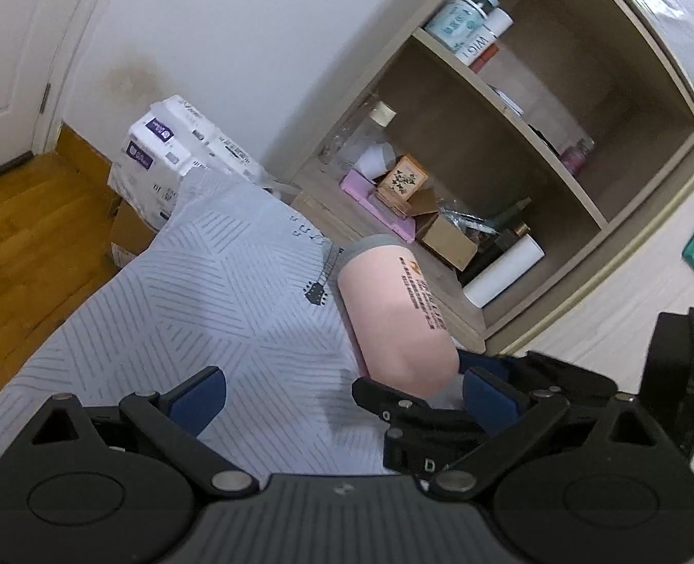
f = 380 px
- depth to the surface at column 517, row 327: 25.9 inches
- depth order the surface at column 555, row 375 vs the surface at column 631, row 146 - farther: the surface at column 631, row 146
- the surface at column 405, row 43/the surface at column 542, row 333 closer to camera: the surface at column 405, row 43
